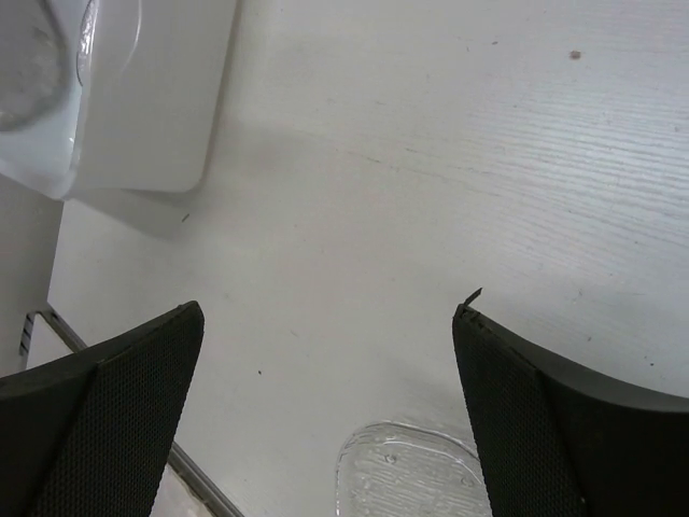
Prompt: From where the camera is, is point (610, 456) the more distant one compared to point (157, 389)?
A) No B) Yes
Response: A)

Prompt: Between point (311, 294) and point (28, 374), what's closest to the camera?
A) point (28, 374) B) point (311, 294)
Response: A)

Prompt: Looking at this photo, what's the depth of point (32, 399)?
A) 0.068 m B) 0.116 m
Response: A)

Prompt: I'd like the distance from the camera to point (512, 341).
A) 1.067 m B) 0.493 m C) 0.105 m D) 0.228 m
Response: C)

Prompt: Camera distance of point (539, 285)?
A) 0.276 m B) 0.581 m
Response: A)

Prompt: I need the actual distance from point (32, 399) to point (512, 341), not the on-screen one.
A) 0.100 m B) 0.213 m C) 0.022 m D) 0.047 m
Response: A)

